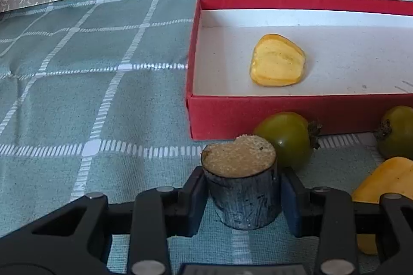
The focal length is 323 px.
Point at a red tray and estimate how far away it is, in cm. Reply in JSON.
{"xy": [267, 110], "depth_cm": 18.8}
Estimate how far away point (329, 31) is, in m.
0.34
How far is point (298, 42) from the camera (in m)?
0.32
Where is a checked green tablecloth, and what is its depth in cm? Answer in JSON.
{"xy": [44, 78], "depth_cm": 26.2}
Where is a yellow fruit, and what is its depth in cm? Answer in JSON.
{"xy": [278, 65], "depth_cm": 24.0}
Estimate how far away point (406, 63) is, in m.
0.29
